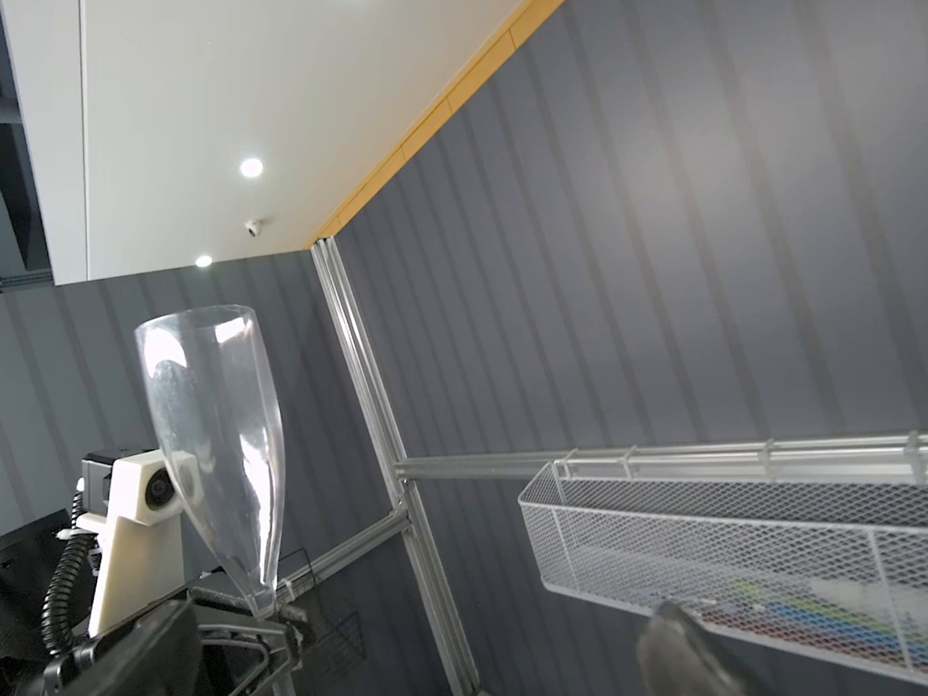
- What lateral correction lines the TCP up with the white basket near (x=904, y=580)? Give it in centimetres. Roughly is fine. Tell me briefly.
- From here, 34 cm right.
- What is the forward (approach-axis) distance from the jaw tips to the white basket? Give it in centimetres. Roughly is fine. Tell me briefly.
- About 16 cm.
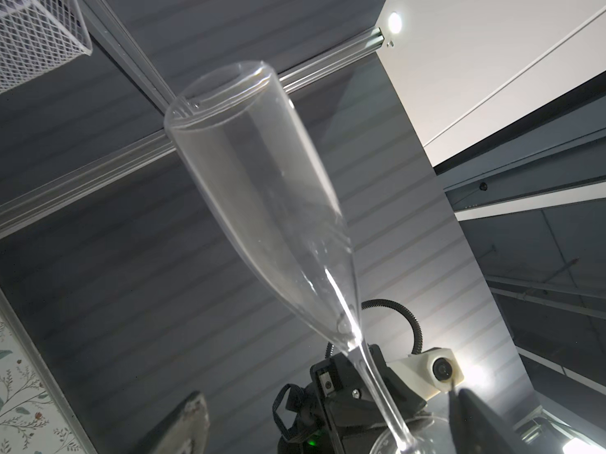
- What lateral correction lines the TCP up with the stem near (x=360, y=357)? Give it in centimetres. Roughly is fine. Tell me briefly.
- From here, 2 cm right.
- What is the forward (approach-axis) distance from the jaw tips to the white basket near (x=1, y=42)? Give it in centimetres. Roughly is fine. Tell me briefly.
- About 18 cm.
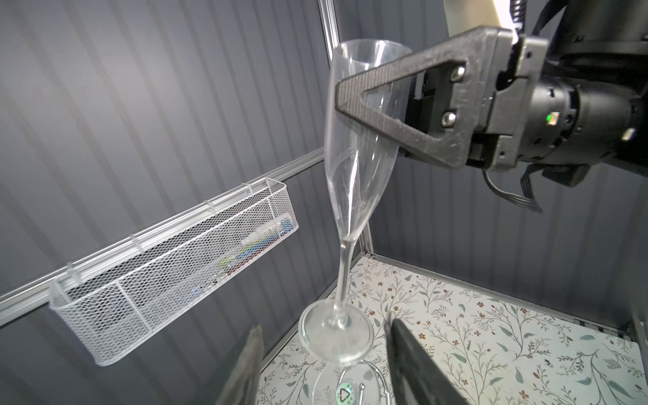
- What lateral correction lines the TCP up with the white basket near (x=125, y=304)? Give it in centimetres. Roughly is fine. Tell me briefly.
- From here, 29 cm left.
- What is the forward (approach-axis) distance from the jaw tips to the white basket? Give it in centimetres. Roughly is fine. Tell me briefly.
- About 18 cm.
